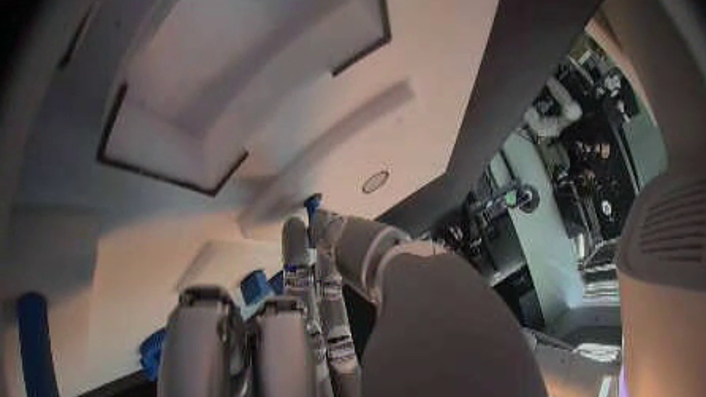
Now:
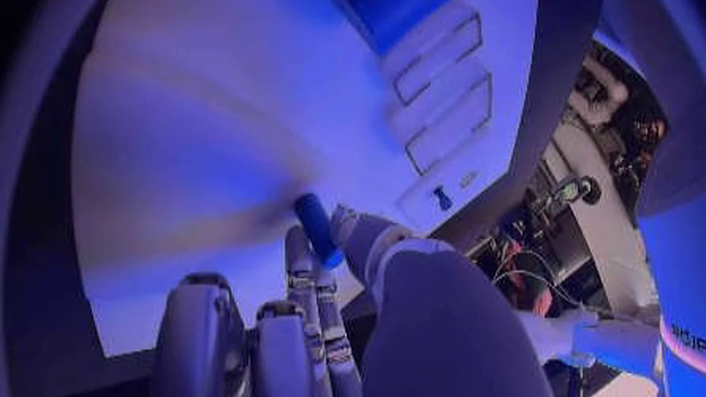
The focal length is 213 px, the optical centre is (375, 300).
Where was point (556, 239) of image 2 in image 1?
[493, 242]
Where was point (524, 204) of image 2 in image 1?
[463, 207]
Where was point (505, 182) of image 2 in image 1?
[443, 183]
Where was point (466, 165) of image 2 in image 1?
[371, 156]
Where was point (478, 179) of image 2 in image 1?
[401, 179]
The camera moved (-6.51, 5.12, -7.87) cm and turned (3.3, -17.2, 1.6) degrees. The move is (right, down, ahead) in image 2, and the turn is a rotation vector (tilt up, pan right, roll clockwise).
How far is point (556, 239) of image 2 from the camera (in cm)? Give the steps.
In image 1: (493, 242)
Lens distortion: too large to triangulate
Estimated depth ≈ 109.3 cm
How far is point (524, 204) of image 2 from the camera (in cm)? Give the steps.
In image 1: (463, 207)
Lens distortion: too large to triangulate
Estimated depth ≈ 53.7 cm
